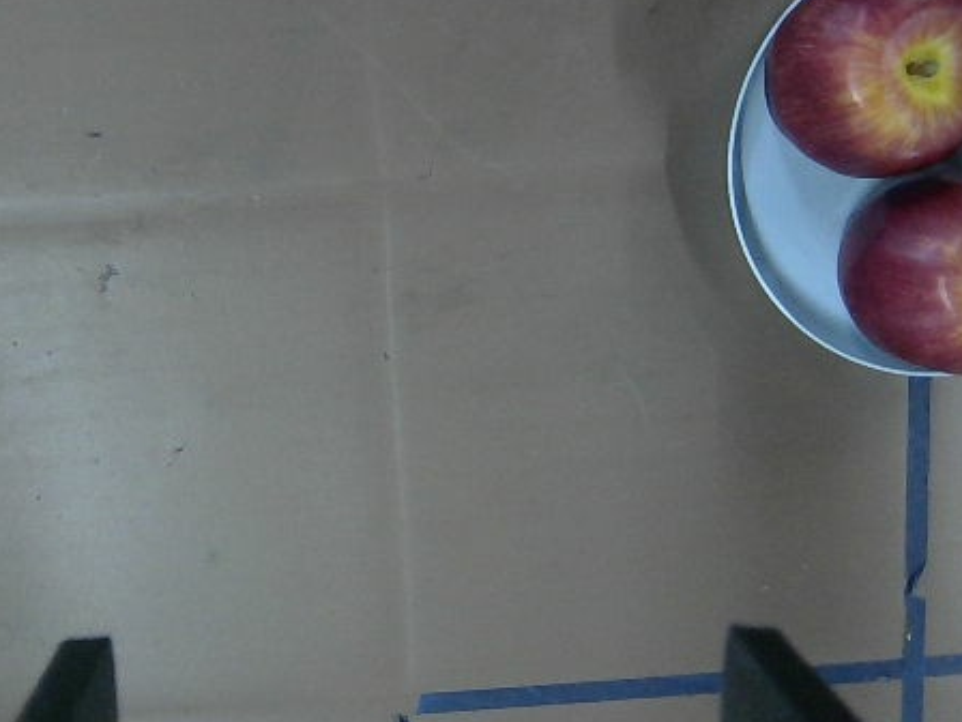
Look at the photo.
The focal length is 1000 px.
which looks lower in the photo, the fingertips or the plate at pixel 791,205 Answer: The fingertips are lower in the photo.
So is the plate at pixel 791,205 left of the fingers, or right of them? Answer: Right, that's it.
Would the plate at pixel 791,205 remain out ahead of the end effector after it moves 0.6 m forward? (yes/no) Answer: no
